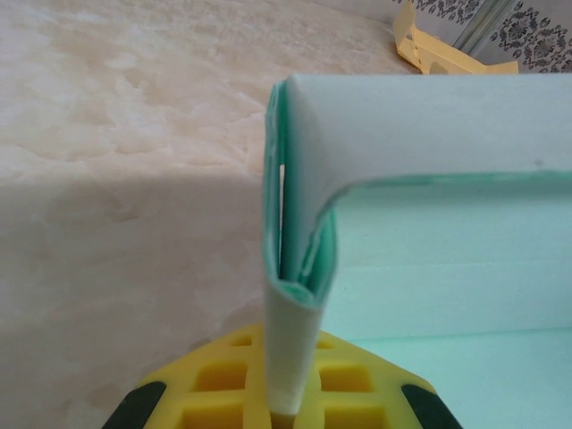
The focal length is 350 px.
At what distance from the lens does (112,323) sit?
0.13 m

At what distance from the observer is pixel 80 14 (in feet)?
0.83

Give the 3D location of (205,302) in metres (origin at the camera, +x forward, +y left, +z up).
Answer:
(0.149, 0.032, -0.036)

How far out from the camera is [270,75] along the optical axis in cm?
30.4

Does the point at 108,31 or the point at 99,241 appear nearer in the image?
the point at 99,241

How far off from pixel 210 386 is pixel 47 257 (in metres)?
0.10

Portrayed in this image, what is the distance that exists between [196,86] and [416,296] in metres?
0.21

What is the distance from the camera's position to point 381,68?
0.43 m

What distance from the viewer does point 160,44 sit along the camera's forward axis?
0.883 ft

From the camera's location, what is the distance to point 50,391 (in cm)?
11.0

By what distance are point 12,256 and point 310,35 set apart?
38.4 cm

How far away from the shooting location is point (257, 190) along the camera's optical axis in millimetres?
204

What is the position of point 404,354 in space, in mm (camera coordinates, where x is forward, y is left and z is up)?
(137, -49, -54)

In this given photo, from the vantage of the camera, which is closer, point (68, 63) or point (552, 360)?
point (552, 360)

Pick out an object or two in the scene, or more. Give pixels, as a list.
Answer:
- box (429,116)

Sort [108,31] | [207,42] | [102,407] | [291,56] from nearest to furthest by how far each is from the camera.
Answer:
[102,407], [108,31], [207,42], [291,56]

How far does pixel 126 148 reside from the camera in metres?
0.19

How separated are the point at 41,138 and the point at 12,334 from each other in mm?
100
